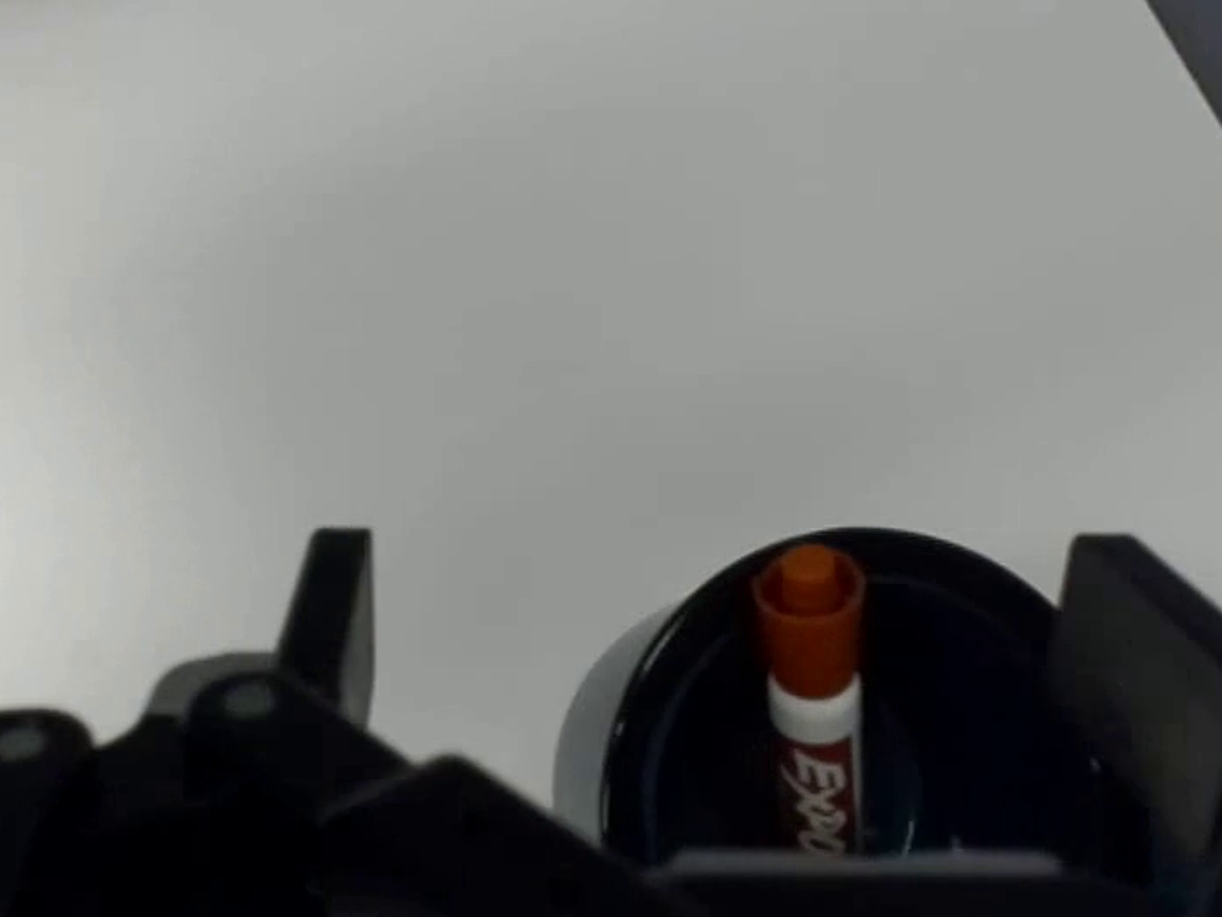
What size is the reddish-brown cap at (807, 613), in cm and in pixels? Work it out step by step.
True size: about 2.7 cm
Endpoints: (807, 544), (807, 696)
Size in pixels = 696 - 544 = 152 px
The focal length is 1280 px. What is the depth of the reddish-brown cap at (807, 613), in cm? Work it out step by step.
Distance from the camera = focal length * true size / size in pixels = 1280 * 2.7 / 152 = 22.7 cm
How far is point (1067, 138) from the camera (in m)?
0.362
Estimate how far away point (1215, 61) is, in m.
1.011
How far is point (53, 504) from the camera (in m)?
0.317
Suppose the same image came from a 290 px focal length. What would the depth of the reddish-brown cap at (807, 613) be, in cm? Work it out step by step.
Distance from the camera = focal length * true size / size in pixels = 290 * 2.7 / 152 = 5.2 cm
